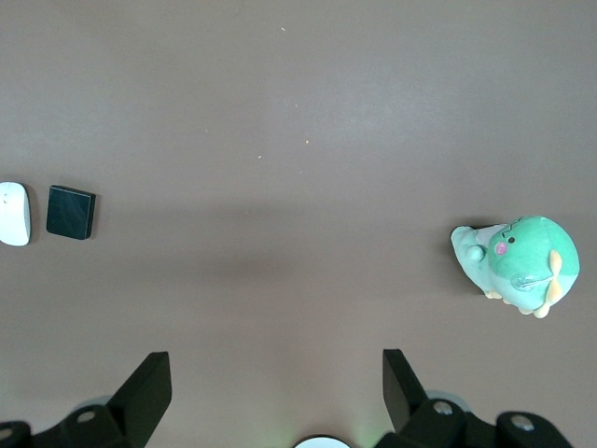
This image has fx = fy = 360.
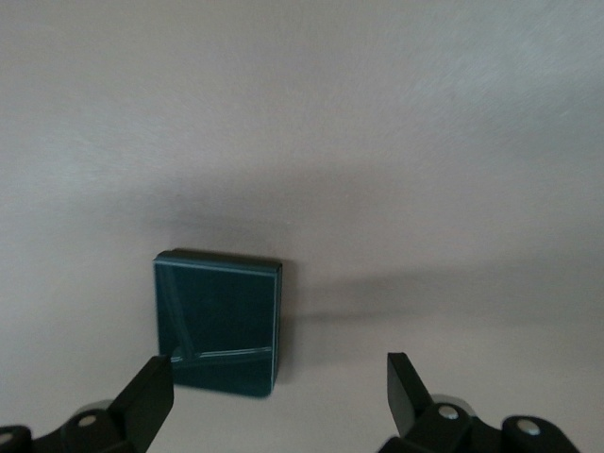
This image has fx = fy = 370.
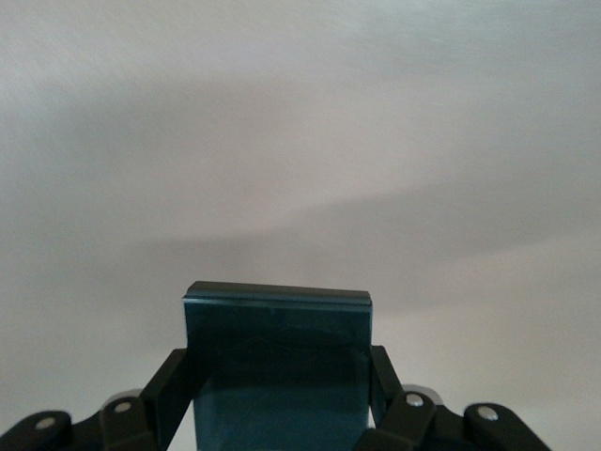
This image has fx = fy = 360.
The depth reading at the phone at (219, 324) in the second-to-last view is 20.4 cm.
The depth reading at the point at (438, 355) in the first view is 65.9 cm.
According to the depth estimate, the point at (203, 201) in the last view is 21.5 cm from the camera.
